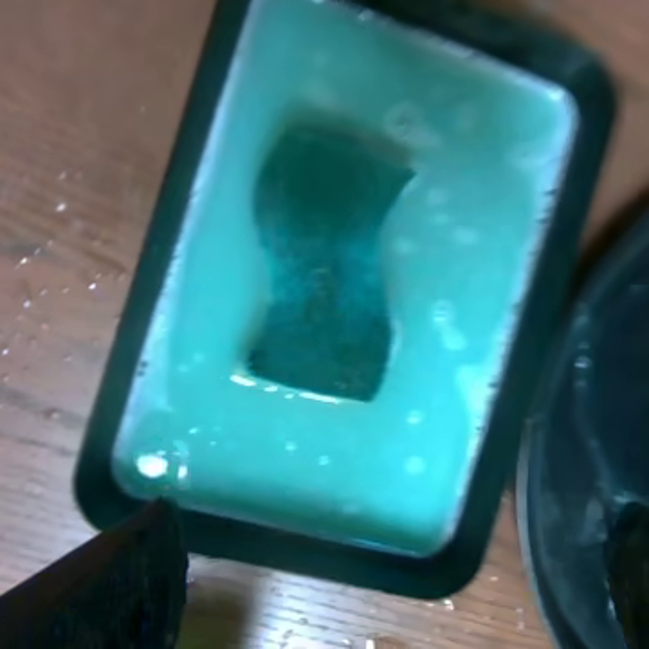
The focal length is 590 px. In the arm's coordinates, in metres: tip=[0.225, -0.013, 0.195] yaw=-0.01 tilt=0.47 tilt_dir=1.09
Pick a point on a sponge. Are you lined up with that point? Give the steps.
Sponge: at (334, 177)
Spot straight below the gripper: (304, 379)
Error right in the image ≈ 0.013 m
Error up in the image ≈ 0.096 m
Image right, in the arm's axes = (cos(yaw), sin(yaw)) = (cos(-0.01), sin(-0.01)) = (1.000, -0.010)
Image up, in the arm's axes = (-sin(yaw), cos(yaw)) = (0.010, 1.000)
Move = error right × image right + error up × image up = 0.013 × (1.000, -0.010) + 0.096 × (0.010, 1.000) = (0.014, 0.096) m
New position = tip + move = (0.225, -0.013) + (0.014, 0.096) = (0.239, 0.083) m
Length of the move = √(0.014² + 0.096²) = 0.097 m
Lined up (within 0.02 m)? 0.097 ≥ 0.02, so no
